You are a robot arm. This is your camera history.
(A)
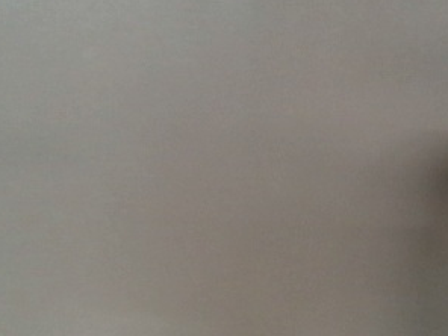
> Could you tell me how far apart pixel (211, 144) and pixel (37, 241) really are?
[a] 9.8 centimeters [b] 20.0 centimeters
b
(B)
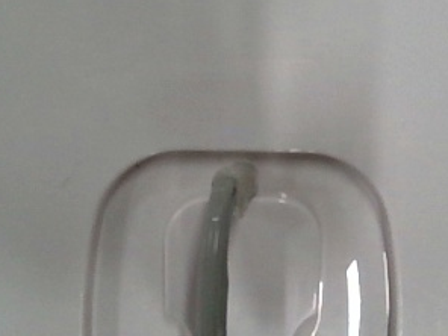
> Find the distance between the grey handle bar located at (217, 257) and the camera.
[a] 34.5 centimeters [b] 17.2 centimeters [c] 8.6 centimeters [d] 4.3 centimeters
b
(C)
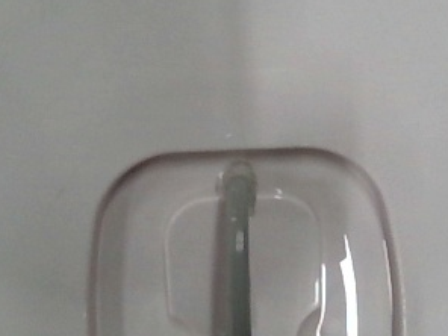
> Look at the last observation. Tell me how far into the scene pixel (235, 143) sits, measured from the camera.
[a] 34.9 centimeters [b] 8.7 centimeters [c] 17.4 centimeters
c
